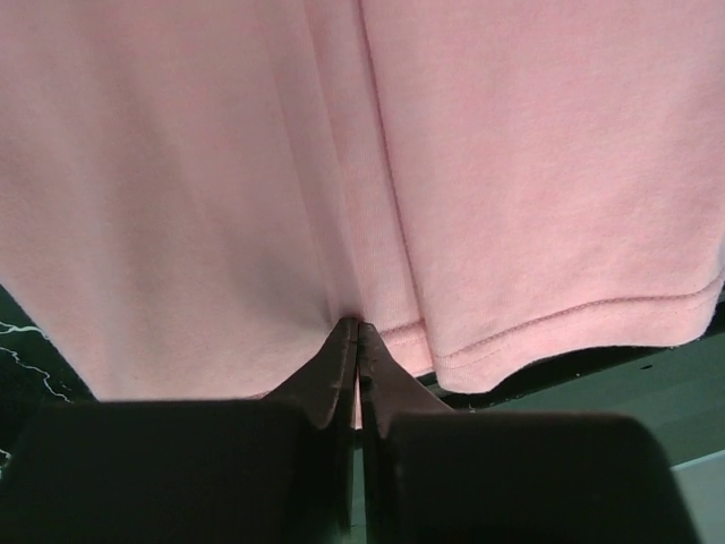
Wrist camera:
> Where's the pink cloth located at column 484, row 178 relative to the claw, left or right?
right
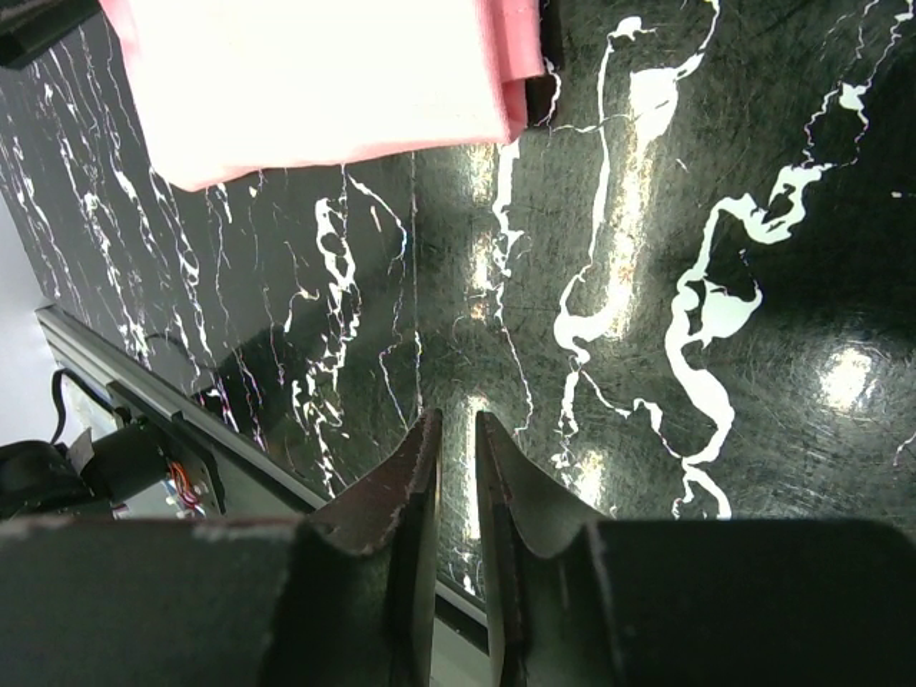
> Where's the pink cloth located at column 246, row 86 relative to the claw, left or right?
left
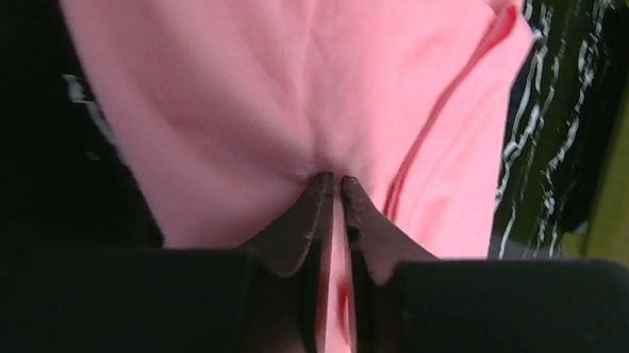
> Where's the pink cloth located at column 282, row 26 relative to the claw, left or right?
left
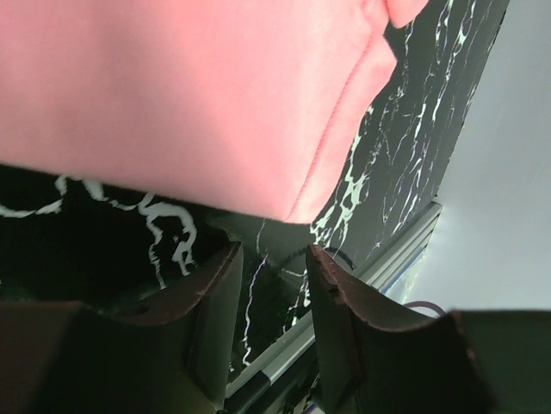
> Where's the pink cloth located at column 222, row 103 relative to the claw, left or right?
left
